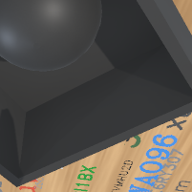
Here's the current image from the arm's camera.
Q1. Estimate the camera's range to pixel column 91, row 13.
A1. 22.7 centimetres

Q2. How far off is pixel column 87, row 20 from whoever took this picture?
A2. 22.6 centimetres

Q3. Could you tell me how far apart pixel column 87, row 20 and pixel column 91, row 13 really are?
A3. 0.4 centimetres

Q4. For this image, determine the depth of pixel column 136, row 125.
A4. 26.5 centimetres

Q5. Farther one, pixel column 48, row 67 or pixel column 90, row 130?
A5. pixel column 90, row 130

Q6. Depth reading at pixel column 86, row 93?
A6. 31.5 centimetres

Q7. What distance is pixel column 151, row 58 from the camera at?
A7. 30.0 centimetres

